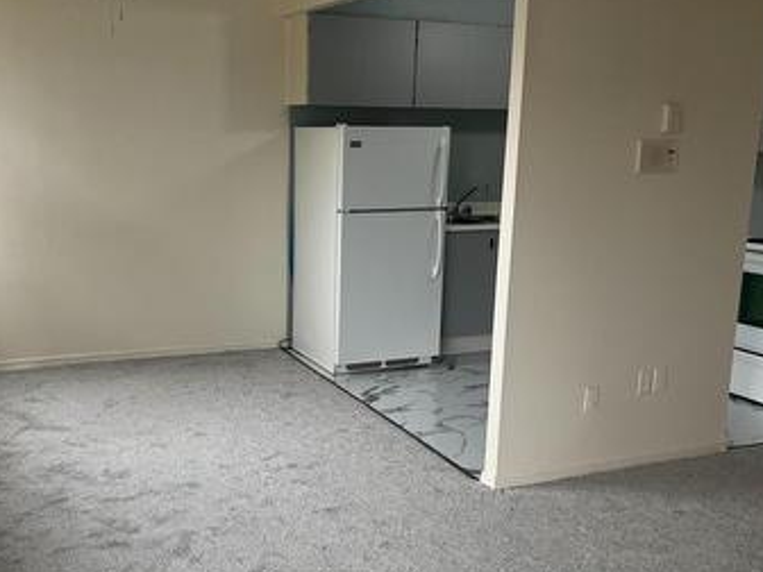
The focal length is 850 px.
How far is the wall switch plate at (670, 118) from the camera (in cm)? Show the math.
Endpoints: (671, 102), (670, 135)
True size ≈ 14.0 cm
Size in pixels = sqrt((671 - 670)^2 + (135 - 102)^2) = 33 px
Depth = focal length * true size / size in pixels = 850 * 14.0 / 33 = 360.6 cm
